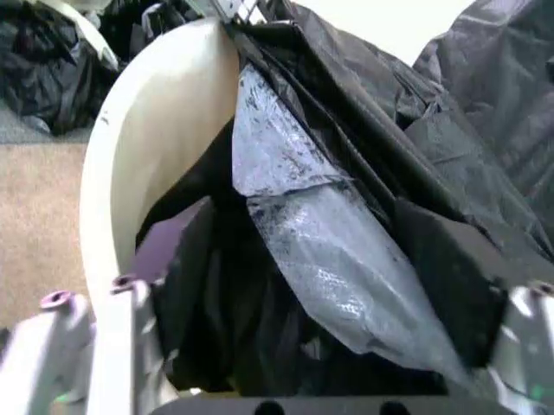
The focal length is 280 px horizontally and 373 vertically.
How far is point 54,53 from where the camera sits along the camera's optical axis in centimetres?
62.3

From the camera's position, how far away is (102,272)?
0.356 ft

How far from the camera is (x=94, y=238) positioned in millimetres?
111

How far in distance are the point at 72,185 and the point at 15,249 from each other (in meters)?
0.145

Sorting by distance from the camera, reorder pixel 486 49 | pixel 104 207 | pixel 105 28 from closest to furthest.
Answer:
pixel 104 207 < pixel 486 49 < pixel 105 28

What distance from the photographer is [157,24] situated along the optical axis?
2.173 ft

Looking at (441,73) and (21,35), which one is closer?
(441,73)

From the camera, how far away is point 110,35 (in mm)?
751

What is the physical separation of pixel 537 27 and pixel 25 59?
86.3 cm

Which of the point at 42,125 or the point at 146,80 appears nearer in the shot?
the point at 146,80

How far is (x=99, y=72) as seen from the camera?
0.672 m

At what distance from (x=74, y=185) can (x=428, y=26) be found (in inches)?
26.89

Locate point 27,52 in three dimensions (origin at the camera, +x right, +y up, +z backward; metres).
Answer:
(-0.515, 0.246, -0.590)

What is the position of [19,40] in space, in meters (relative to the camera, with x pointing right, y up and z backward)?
(-0.523, 0.261, -0.581)

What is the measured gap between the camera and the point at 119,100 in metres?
0.138

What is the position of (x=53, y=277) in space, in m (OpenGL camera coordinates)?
(-0.353, -0.084, -0.451)

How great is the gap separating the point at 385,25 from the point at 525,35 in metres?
0.208

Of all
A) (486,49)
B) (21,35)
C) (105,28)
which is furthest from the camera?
(105,28)

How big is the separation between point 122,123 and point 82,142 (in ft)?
2.080

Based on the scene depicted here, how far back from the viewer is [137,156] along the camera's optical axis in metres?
0.150

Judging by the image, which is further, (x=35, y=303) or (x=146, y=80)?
(x=35, y=303)

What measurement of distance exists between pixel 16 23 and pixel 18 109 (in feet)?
0.422

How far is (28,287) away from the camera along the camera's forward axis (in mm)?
427
